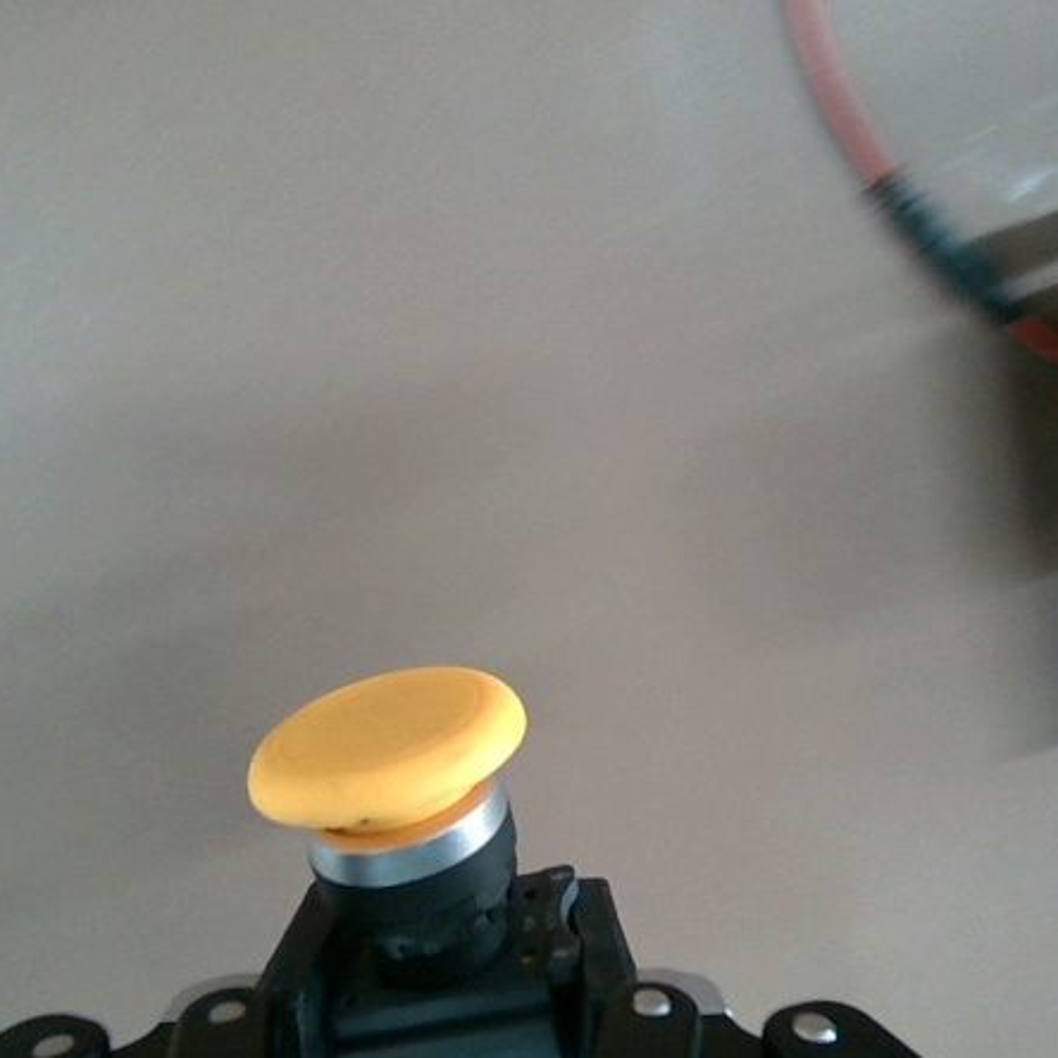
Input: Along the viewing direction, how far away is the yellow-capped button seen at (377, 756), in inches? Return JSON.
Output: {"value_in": 4.7}
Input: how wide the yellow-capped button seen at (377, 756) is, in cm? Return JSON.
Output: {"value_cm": 3.8}
